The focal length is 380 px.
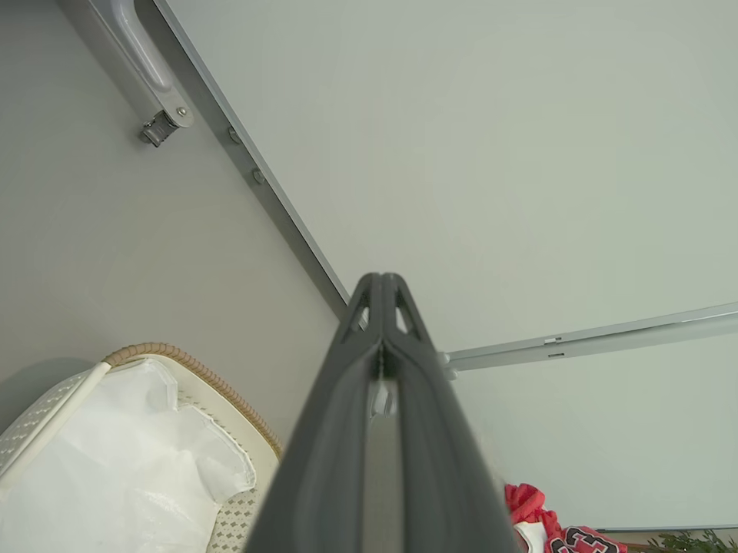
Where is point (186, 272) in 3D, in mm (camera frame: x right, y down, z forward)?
(-290, -7, 595)

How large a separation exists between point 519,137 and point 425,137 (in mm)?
151

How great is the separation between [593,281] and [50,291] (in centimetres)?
86.0

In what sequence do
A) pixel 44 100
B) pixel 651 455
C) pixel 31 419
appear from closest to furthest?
pixel 31 419 < pixel 44 100 < pixel 651 455

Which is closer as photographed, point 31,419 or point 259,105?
point 31,419

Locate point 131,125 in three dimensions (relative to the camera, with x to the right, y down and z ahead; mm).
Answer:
(-369, -236, 566)

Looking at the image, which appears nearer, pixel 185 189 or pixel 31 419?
pixel 31 419

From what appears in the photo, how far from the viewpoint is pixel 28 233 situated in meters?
0.418

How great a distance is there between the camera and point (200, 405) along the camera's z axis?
1.439 ft

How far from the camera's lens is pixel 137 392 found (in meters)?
0.394

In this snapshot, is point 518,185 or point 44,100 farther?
point 518,185

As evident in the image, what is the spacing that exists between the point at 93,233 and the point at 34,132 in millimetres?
140

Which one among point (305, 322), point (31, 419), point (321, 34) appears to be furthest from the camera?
point (305, 322)

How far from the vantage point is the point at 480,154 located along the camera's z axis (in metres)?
0.623

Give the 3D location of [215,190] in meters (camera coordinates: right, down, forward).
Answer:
(-0.283, -0.160, 0.688)

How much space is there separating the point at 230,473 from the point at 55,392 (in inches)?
9.33

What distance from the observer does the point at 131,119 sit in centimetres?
56.6

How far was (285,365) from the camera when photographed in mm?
746

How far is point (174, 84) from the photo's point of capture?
1.795 feet

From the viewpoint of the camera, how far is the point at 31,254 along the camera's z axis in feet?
1.366

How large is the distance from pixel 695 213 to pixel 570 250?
0.198 meters

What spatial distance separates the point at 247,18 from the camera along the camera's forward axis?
574 millimetres

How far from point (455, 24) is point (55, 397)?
657 mm
